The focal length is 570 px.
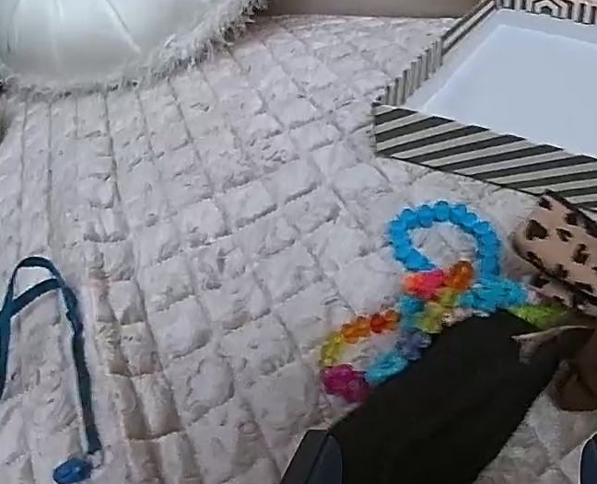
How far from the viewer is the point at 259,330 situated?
267mm

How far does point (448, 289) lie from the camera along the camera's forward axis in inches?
8.34

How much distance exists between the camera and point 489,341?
0.199 m

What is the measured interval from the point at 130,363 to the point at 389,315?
126mm

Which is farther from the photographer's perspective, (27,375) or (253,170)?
(253,170)

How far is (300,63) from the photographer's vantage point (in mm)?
469

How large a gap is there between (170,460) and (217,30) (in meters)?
0.374

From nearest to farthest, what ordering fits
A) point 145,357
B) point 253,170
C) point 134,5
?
point 145,357
point 253,170
point 134,5

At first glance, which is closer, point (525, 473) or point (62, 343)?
point (525, 473)

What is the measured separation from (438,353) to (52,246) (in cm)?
26.6

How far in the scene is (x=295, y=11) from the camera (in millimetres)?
608

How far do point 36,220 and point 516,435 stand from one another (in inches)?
13.45

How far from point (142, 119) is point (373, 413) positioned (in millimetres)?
346

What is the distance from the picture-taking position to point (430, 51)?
36.6 cm

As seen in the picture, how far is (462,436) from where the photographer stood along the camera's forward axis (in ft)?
0.570

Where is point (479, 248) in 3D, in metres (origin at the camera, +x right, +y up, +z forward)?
(0.090, -0.003, 0.275)

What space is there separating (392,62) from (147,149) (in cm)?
20.3

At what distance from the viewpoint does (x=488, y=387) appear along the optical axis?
186 mm

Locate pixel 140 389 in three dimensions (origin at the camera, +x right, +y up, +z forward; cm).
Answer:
(-7.5, -6.4, 25.0)

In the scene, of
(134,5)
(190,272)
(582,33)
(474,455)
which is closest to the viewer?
(474,455)

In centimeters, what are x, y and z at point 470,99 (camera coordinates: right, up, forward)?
(11.4, 10.1, 37.5)

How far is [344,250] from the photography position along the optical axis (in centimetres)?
29.5

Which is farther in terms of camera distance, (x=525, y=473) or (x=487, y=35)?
(x=487, y=35)
